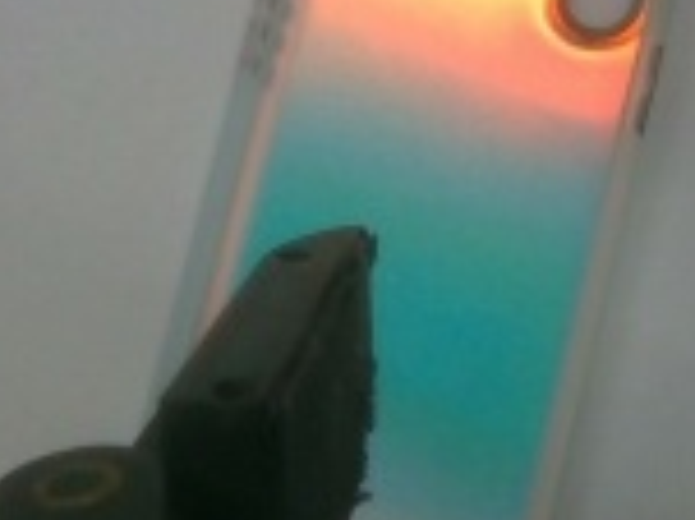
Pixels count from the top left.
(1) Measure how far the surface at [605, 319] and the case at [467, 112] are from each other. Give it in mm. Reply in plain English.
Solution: roughly 45 millimeters
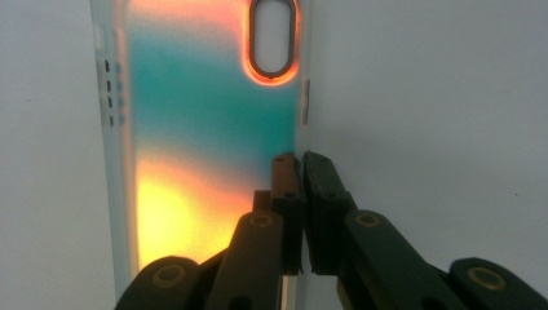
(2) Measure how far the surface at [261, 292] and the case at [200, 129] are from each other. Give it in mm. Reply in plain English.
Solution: roughly 63 millimeters
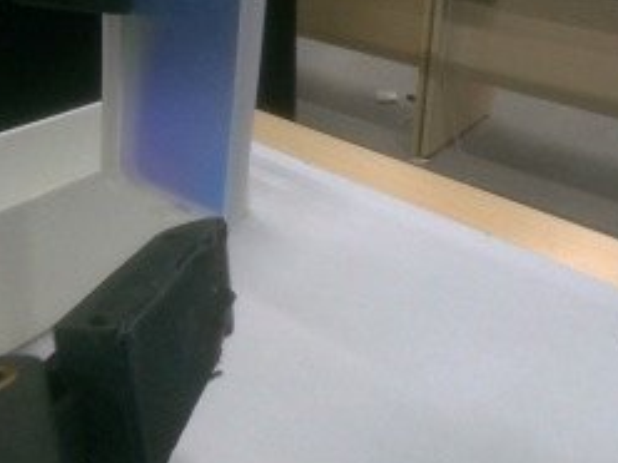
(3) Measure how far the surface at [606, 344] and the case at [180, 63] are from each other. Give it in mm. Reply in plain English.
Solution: roughly 303 millimeters
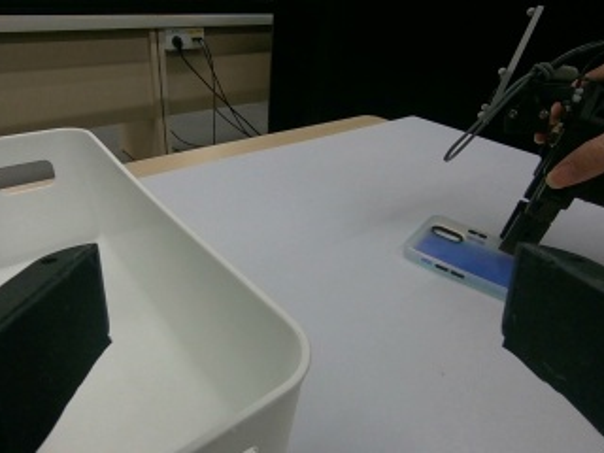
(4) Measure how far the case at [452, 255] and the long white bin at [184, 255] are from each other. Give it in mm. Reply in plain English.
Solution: roughly 252 millimeters
